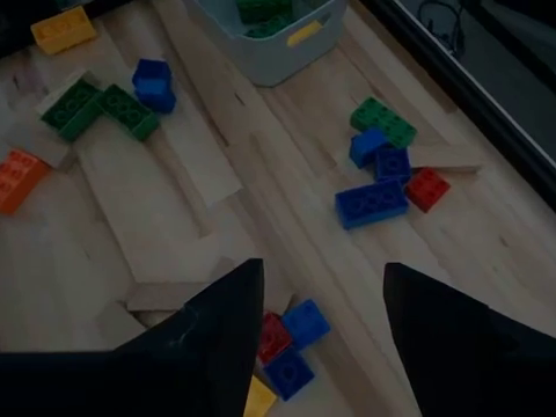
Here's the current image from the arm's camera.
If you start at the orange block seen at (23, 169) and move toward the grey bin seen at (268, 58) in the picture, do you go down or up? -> up
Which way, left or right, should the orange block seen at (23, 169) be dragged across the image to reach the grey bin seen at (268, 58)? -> right
